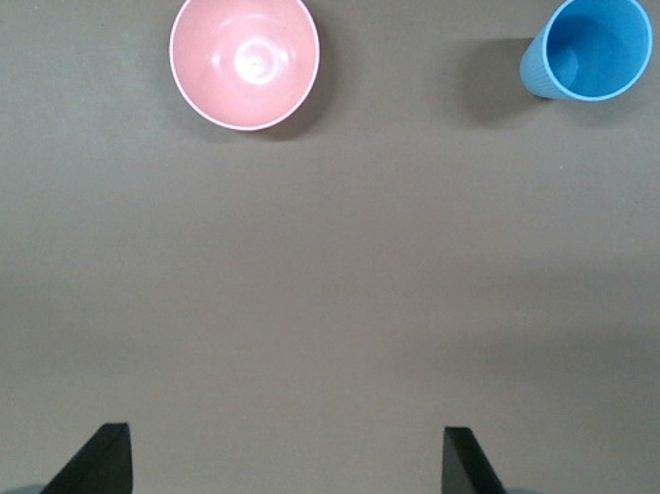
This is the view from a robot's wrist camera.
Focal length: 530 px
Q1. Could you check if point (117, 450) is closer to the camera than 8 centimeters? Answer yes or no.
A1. no

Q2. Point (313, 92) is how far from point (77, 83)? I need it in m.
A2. 0.242 meters

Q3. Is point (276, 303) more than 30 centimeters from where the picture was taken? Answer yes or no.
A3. yes

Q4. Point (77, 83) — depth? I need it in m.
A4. 0.537 meters

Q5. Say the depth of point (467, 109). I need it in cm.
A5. 51.9 centimeters

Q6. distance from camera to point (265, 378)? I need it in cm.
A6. 57.6 centimeters

